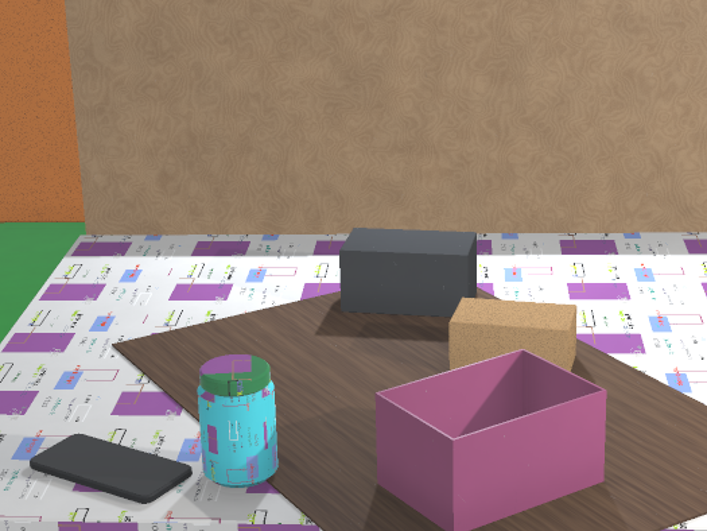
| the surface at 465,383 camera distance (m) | 1.4 |
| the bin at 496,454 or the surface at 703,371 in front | bin at 496,454 |
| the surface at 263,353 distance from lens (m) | 1.6 |
